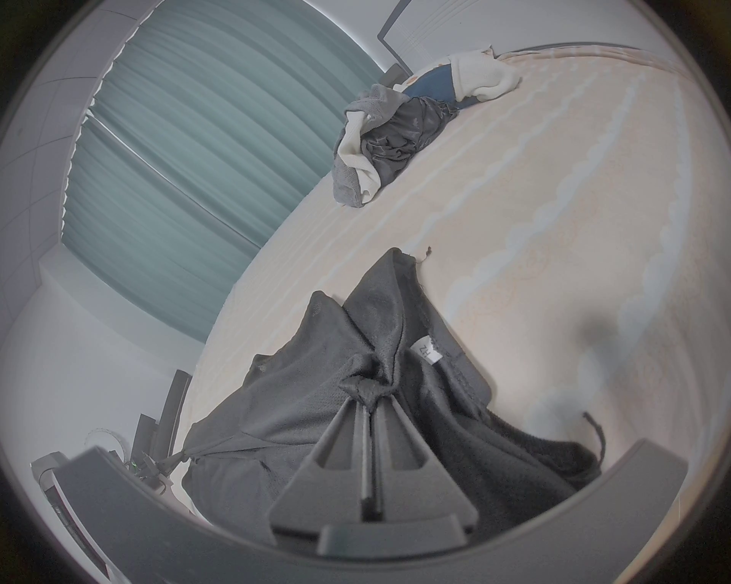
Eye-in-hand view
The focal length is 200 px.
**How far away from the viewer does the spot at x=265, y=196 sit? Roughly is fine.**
1346 mm.

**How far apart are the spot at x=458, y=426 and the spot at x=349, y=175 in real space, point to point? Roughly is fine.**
~341 mm

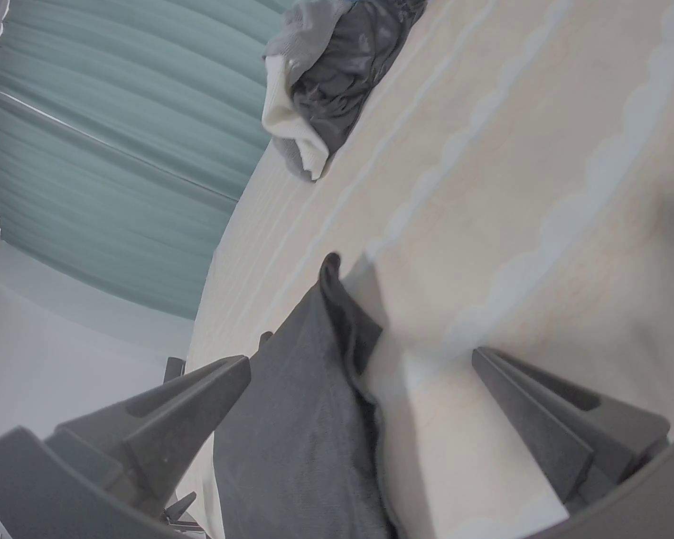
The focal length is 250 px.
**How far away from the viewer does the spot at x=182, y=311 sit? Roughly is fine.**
2392 mm.

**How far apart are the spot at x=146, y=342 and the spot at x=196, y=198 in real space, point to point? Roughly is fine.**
~1566 mm

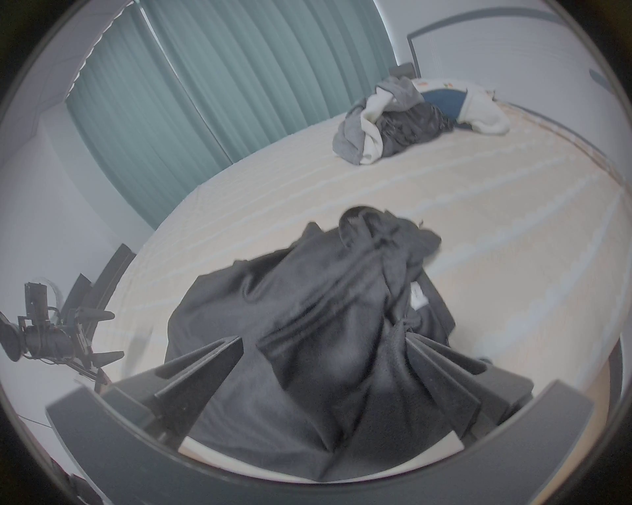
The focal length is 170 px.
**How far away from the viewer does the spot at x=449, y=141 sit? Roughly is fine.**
259 mm.

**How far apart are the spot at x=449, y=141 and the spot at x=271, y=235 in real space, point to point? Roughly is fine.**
~404 mm

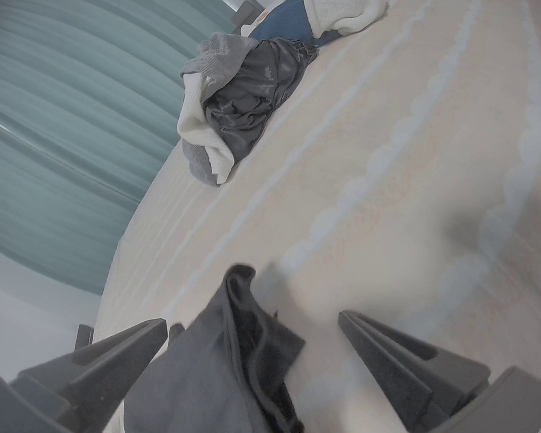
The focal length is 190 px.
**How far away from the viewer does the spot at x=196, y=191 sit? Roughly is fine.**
318 mm.

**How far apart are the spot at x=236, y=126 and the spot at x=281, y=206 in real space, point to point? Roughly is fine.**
~133 mm

